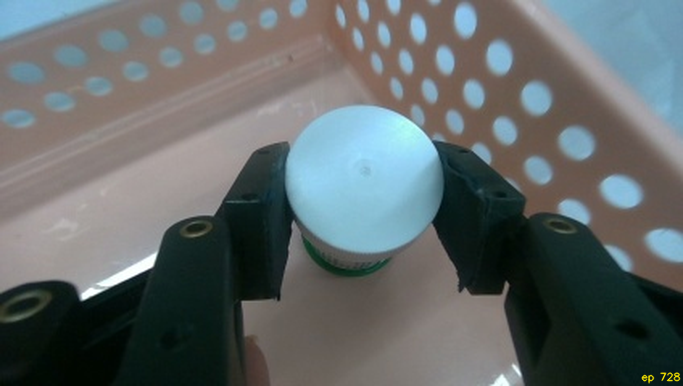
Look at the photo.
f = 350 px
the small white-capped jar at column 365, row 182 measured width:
3.9 cm
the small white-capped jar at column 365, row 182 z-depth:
8.0 cm
